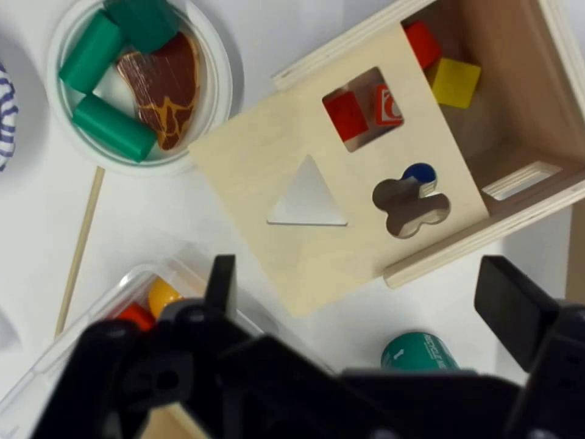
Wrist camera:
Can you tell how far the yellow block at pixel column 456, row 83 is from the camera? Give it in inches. roughly 14 inches
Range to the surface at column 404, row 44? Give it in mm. roughly 235 millimetres
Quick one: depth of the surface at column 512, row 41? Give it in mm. roughly 278 millimetres
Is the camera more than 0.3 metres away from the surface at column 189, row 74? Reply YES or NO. YES
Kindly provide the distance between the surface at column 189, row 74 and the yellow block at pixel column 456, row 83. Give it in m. roughly 0.21 metres
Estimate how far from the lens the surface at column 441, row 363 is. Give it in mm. roughly 402 millimetres
